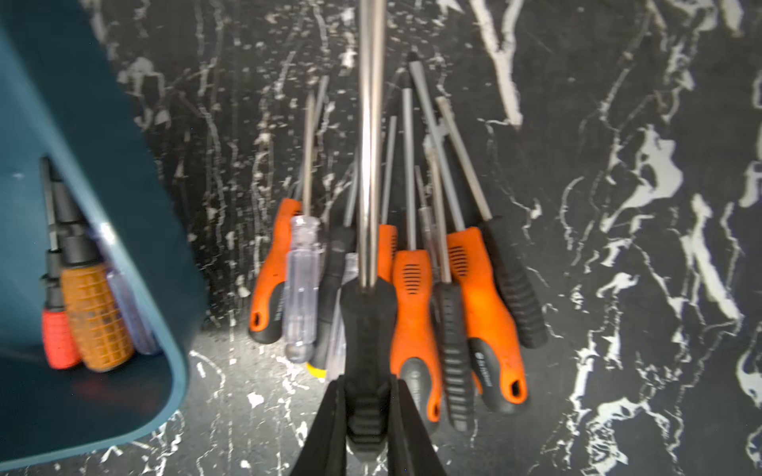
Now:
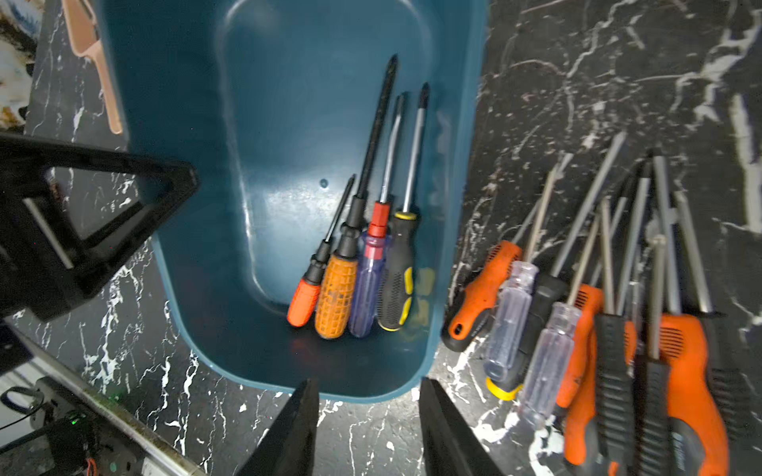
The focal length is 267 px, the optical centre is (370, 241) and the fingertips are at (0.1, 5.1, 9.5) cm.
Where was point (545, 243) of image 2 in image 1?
[335, 189]
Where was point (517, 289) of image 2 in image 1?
[300, 250]
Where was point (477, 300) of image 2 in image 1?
[267, 277]
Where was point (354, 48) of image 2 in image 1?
out of view
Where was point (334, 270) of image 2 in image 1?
[65, 284]
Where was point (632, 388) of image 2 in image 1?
[433, 321]
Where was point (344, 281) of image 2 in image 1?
[87, 294]
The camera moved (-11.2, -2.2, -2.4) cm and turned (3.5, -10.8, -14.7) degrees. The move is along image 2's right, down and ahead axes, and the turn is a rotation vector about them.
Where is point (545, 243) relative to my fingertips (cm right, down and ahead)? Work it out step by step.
In image 1: (335, 189)
Lens distortion: small
With the camera's turn undone = (335, 189) rotated by (-3.5, 10.8, 14.7) degrees = (397, 205)
Parallax in x = 397 - 545 = -148 px
Pixels from centre = 397 - 370 = 27 px
Depth = (focal length * move right - pixels from centre * move ahead) / parallax = (267 * (-11.2) - 27 * (-2.4)) / (-148) = (-2990.4 - (-64.8)) / (-148) = -2925.6 / (-148) = 19.8 cm
Right of the camera = (x - centre x) * depth / focal length = (545 - 370) * 19.8 / 267 = 13.0 cm
Down from the camera = (y - centre y) * depth / focal length = (243 - 241) * 19.8 / 267 = 0.1 cm
Offset = (right, down, depth) - fingertips = (13.0, 0.1, 19.8) - (0.1, 5.1, 9.5) = (12.9, -5.0, 10.3) cm
Is that point where the fingertips would close? no
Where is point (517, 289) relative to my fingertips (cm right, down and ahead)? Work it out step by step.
In image 1: (300, 250)
Lens distortion: small
With the camera's turn undone = (300, 250) rotated by (-3.5, 10.8, 14.7) degrees = (349, 254)
Parallax in x = 349 - 517 = -168 px
Pixels from centre = 349 - 370 = -21 px
Depth = (focal length * move right - pixels from centre * move ahead) / parallax = (267 * (-11.2) - (-21) * (-2.4)) / (-168) = (-2990.4 - 50.4) / (-168) = -3040.8 / (-168) = 18.1 cm
Right of the camera ≈ 10.0 cm
Down from the camera ≈ 3.1 cm
Offset = (right, down, depth) - fingertips = (10.0, 3.1, 18.1) - (0.1, 5.1, 9.5) = (9.9, -2.0, 8.6) cm
Is that point where the fingertips would close? no
